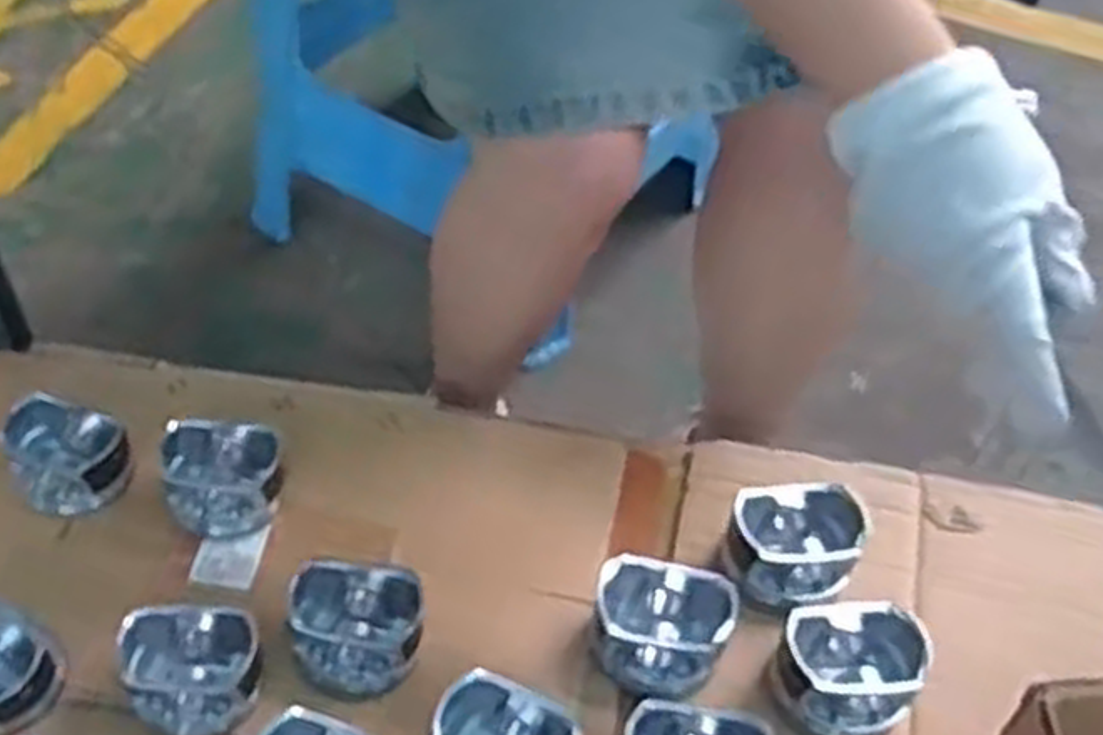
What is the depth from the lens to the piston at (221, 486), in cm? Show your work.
Opposite edges: (161, 473), (283, 473)
Physical span parallel to the image plane ≈ 7.7 cm
Span in the image = 283 − 161 = 122 px
Focal length ≈ 1270 px
Distance from the camera = focal length × physical span / span in the image = 1270 × 7.7 / 122 = 80.2 cm
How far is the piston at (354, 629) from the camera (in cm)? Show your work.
Opposite edges: (354, 562), (354, 699)
Physical span parallel to the image plane ≈ 8.0 cm
Span in the image = 699 − 562 = 137 px
Distance from the camera = focal length × physical span / span in the image = 1270 × 8.0 / 137 = 74.2 cm
